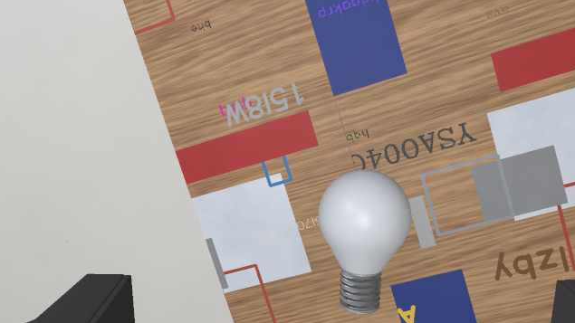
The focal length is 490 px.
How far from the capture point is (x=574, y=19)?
29.2cm

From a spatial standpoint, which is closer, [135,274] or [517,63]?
[517,63]

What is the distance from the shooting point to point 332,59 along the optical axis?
12.38 inches

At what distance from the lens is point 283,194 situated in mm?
333

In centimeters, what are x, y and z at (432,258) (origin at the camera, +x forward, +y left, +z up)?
(32.7, -9.6, -6.4)

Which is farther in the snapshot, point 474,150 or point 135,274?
point 135,274

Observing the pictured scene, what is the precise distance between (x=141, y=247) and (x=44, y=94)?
12.7cm

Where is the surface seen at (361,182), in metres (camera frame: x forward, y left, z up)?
(0.282, -0.043, -0.012)

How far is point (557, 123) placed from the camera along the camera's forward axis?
0.993ft

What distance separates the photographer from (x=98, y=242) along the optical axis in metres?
0.358

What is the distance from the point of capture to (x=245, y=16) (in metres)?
0.317

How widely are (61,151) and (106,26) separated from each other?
0.309ft

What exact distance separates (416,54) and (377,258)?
12.8cm

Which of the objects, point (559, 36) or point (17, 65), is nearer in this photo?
point (559, 36)

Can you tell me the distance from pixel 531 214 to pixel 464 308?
76mm

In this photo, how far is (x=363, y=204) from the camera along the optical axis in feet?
0.898

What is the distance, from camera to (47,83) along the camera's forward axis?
343 mm

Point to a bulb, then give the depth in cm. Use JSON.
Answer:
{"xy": [363, 232], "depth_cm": 27.3}
